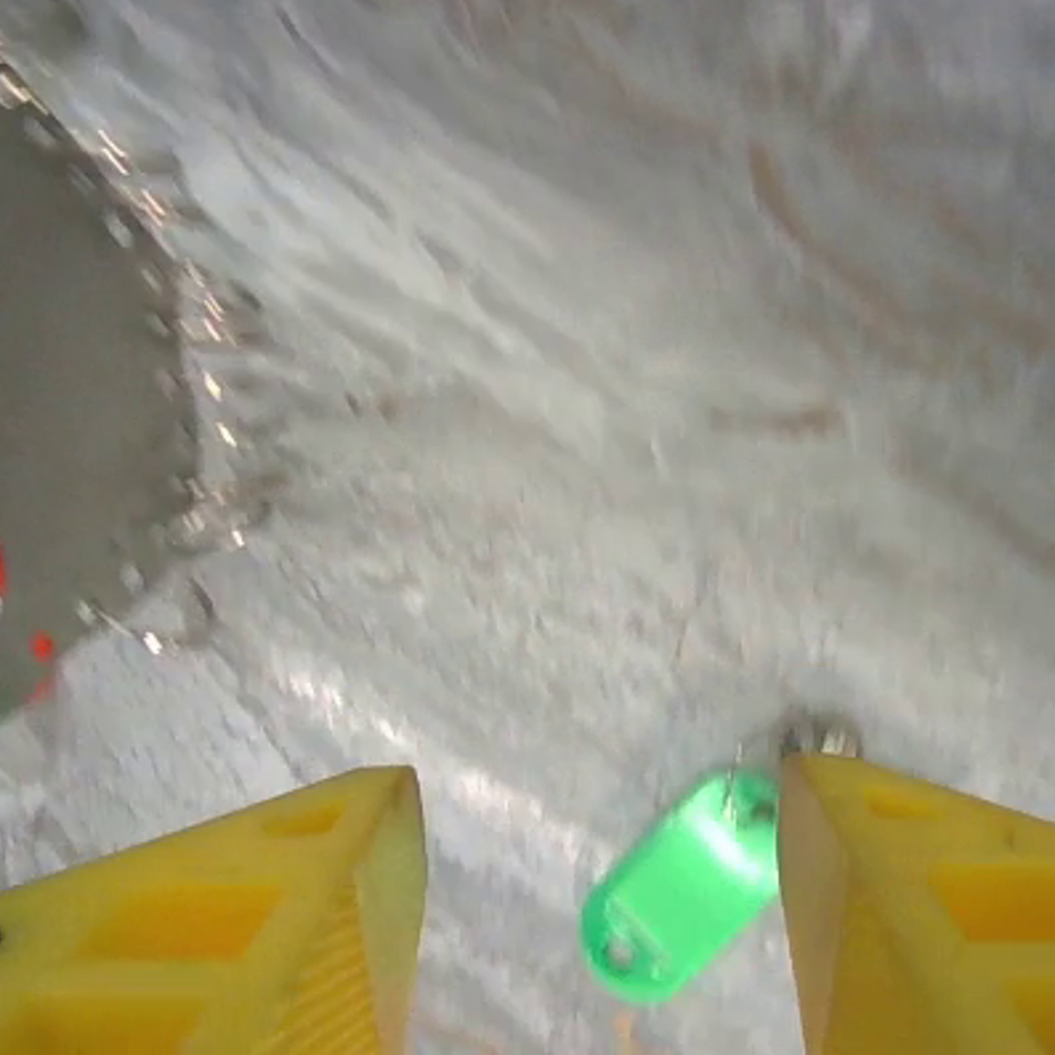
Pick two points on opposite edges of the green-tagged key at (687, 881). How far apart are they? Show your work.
Real size ≈ 2.2 cm
Endpoints: (643, 835), (737, 933)
Apparent size = sqrt((737 - 643)^2 + (933 - 835)^2) = 136 px
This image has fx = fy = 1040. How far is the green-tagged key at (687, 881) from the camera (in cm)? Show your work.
Depth = focal length * real size / apparent size = 1040 * 2.2 / 136 = 16.8 cm
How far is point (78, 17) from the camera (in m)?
0.240
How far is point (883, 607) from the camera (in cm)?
17.8
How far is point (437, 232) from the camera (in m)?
0.208
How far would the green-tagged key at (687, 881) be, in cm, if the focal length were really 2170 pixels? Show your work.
Depth = focal length * real size / apparent size = 2170 * 2.2 / 136 = 35.1 cm
